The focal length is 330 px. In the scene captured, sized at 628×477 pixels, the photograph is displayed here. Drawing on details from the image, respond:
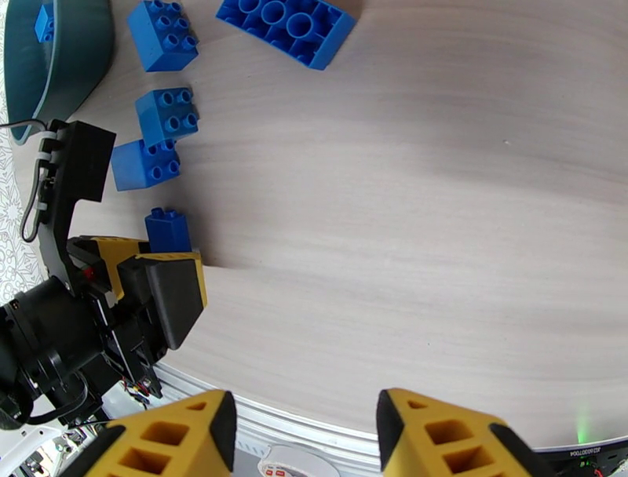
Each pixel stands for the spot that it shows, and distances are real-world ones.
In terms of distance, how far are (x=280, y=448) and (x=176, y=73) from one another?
1.162 ft

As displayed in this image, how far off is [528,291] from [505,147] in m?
0.080

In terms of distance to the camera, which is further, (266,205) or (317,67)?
(266,205)

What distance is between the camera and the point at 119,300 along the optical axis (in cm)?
16.5

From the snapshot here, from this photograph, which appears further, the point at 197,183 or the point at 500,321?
the point at 197,183

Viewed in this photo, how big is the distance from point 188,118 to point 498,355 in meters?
0.239

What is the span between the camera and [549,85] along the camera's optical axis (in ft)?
0.352

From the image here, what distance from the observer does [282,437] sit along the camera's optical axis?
30.1cm

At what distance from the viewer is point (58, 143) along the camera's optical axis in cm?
13.3

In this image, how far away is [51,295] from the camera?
13.6 cm

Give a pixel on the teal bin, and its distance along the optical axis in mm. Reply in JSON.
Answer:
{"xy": [71, 63], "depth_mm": 155}

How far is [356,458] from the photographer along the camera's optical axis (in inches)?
10.70

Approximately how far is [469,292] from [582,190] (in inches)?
3.39

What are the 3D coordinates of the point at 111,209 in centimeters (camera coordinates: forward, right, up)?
(26.3, -18.4, 3.0)

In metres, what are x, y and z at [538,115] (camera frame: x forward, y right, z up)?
(0.116, 0.106, 0.059)

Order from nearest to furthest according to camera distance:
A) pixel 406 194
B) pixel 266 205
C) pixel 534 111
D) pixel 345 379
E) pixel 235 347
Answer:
pixel 534 111
pixel 406 194
pixel 266 205
pixel 345 379
pixel 235 347

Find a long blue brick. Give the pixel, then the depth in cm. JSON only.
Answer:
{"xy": [286, 24], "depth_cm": 12.4}

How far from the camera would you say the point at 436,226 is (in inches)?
6.28

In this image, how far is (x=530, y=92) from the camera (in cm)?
11.4
